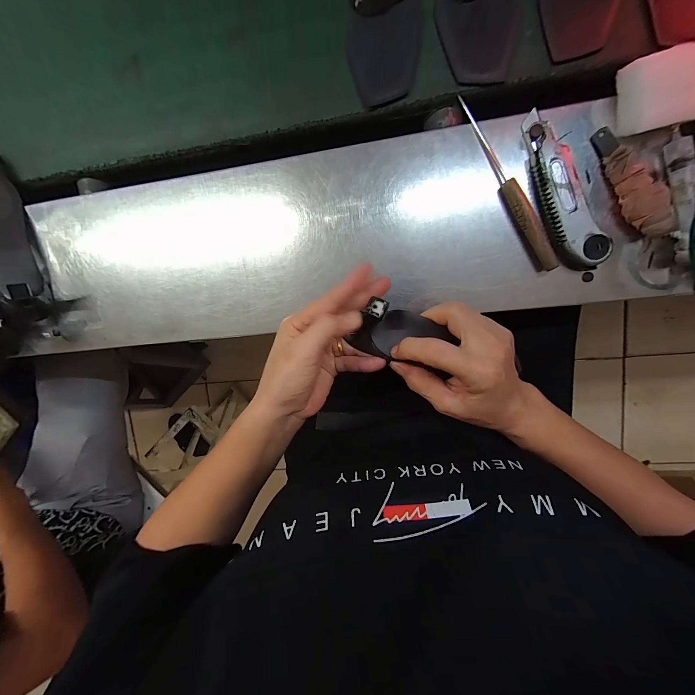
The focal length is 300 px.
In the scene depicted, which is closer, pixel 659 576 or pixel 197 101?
pixel 659 576

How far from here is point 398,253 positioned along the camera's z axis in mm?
343

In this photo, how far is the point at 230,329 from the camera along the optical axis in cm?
38.3

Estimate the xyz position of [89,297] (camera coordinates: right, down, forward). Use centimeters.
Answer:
(-34.6, -6.7, 40.2)

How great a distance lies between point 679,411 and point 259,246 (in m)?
1.492

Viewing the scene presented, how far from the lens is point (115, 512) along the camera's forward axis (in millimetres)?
626

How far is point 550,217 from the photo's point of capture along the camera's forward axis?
0.307 metres

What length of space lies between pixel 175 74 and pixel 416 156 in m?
0.312

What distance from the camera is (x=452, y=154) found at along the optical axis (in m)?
0.323

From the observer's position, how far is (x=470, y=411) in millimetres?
255

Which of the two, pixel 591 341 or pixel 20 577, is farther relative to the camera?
pixel 591 341

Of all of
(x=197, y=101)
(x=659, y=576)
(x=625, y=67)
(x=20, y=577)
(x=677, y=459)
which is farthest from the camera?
(x=677, y=459)

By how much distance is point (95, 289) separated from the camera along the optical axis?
39.9 cm

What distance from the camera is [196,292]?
0.380 meters

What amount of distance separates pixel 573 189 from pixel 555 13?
0.188 metres

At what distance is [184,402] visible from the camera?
4.343 feet

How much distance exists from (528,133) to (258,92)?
1.000 ft

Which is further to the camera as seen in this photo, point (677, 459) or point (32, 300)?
point (677, 459)

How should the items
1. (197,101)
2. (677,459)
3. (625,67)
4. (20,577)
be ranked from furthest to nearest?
(677,459)
(20,577)
(197,101)
(625,67)

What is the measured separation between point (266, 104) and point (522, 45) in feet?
0.930

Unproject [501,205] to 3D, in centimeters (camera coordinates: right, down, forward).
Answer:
(16.6, -15.3, 32.3)

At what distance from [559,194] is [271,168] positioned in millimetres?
308

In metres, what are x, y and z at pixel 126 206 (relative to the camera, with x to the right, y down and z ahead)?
(-0.275, -0.175, 0.373)
